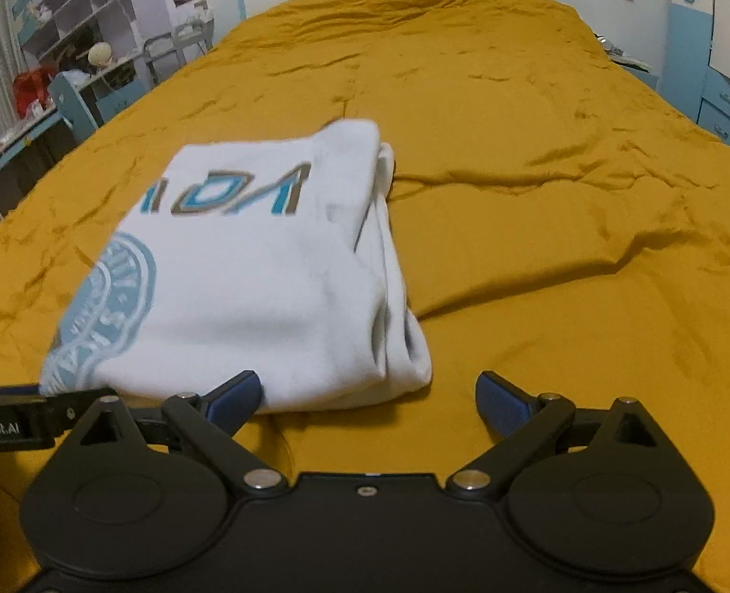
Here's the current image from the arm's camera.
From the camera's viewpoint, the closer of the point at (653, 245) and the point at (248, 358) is the point at (248, 358).
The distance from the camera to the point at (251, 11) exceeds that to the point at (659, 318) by 1091 millimeters.
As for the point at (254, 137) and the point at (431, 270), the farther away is the point at (254, 137).
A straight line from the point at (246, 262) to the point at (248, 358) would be 69 millimeters long.
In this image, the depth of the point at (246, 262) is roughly 208 millimeters.
